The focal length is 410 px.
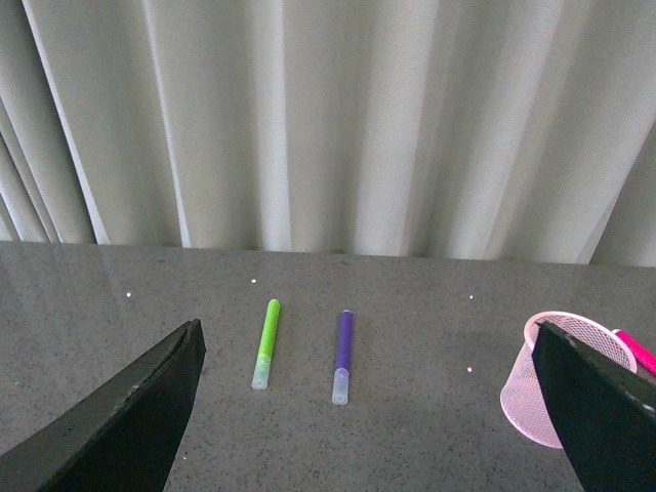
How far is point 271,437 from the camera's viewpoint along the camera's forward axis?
0.385 m

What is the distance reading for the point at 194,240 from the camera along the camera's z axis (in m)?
0.654

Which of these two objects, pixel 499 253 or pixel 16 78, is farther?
pixel 499 253

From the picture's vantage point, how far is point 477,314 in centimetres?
55.0

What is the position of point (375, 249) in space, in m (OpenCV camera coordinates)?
(0.078, -0.004, 0.665)

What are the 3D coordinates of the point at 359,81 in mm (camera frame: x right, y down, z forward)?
(41, -222, 531)

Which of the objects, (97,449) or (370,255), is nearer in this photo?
(97,449)

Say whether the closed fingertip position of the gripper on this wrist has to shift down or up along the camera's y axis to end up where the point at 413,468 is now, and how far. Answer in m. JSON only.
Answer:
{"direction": "down", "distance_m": 0.173}

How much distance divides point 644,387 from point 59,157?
0.700 m

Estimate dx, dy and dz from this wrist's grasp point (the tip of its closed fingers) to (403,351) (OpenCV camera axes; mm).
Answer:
(81, 97, 386)

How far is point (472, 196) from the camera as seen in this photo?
2.032ft

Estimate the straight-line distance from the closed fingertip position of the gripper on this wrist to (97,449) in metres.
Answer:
0.060

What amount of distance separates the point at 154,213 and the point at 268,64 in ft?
1.035

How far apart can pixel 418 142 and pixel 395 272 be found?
194 millimetres

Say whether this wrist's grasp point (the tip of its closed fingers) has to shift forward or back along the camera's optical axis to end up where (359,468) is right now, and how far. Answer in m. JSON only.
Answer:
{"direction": "forward", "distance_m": 0.260}

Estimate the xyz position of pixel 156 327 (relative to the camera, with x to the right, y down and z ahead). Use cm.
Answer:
(-21.2, 9.4, 50.4)

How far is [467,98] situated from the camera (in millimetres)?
563

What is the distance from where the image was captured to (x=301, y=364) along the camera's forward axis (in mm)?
462

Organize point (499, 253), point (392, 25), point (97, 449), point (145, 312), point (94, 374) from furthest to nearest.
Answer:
point (499, 253)
point (145, 312)
point (392, 25)
point (94, 374)
point (97, 449)

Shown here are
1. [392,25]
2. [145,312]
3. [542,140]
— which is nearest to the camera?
[392,25]

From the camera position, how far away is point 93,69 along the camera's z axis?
0.520m

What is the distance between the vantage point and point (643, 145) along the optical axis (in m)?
0.565

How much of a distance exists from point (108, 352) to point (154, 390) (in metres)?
0.457

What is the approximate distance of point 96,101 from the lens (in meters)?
0.541

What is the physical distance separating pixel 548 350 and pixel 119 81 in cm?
61.2

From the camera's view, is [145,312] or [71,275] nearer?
[145,312]

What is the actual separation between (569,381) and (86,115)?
62.5 cm
